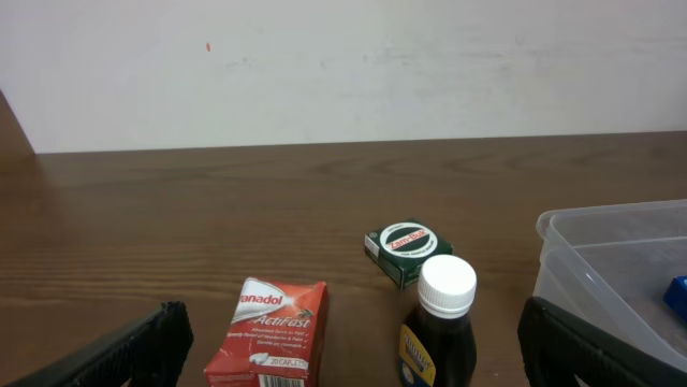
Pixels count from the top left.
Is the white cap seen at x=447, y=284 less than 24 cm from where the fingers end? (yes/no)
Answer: Yes
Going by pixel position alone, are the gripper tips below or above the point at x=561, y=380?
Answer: Above.
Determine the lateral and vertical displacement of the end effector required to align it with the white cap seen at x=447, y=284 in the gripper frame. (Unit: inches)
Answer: Right: 2.1 in, down: 2.0 in.
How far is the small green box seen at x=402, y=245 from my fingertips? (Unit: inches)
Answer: About 9.9 in.
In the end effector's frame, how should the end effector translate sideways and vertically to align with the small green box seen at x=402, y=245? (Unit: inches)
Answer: Right: 2.1 in, down: 4.8 in.
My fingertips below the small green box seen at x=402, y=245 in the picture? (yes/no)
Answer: Yes.
